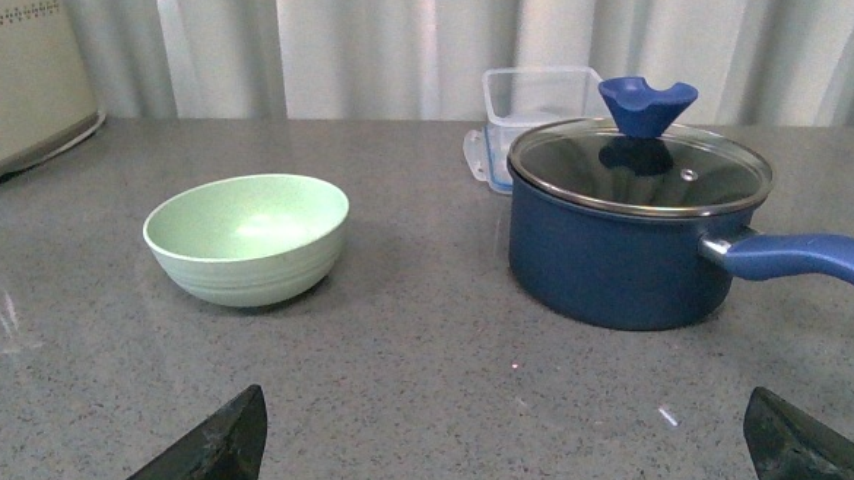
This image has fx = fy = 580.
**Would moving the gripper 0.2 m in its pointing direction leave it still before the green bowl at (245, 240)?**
yes

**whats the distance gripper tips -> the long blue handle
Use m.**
0.251 m

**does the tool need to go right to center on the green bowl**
no

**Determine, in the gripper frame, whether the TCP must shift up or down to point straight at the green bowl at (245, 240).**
down

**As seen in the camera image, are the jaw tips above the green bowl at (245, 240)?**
no

